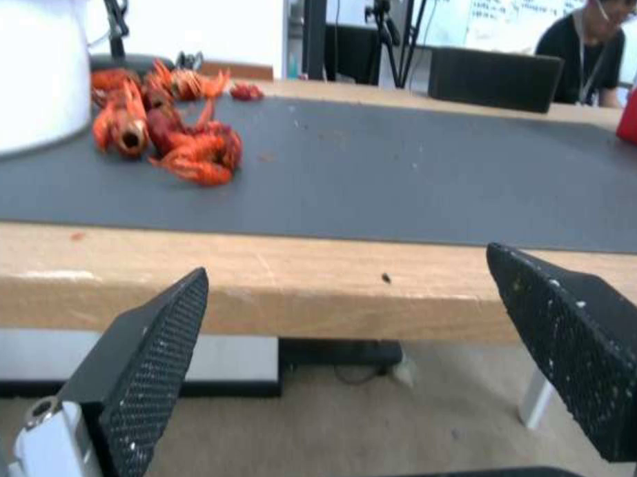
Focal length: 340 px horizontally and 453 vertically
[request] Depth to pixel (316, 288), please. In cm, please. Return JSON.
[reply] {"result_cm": 16.1}
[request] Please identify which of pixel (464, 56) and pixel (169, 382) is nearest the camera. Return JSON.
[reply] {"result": "pixel (169, 382)"}
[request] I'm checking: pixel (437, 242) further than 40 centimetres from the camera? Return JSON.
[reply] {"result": false}
